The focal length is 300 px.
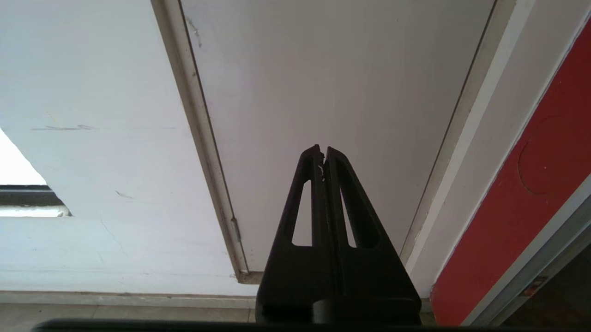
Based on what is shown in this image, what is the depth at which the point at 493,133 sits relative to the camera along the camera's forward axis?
1.936ft

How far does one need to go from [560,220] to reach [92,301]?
143.9 cm

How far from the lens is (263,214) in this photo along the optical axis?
828mm

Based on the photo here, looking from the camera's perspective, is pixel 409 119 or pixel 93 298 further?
pixel 93 298

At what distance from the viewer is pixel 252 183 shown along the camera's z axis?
75.1 centimetres

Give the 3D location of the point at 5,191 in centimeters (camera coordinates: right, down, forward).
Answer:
(-83.9, 6.2, 85.2)

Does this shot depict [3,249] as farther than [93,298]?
No

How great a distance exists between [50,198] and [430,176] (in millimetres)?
1027

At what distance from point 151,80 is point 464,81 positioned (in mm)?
582

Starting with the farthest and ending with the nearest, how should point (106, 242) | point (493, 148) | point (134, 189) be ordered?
point (106, 242) → point (134, 189) → point (493, 148)

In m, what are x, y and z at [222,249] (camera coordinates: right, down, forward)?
(-0.222, 0.240, 0.896)

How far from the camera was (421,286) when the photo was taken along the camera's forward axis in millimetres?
991

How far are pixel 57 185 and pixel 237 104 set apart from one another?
0.521m

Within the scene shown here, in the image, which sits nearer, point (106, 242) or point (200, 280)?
point (106, 242)

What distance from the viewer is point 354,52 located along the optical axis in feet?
1.742

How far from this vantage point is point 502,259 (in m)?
0.633

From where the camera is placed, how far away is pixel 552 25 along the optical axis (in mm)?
459

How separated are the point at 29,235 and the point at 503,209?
1271mm

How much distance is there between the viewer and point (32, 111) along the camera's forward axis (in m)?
0.591

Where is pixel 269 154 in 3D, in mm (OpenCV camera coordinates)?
(-63, -36, 688)

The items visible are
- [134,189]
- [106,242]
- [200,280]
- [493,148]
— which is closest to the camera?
[493,148]

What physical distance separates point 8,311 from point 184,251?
34.01 inches

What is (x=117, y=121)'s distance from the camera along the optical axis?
60.0cm
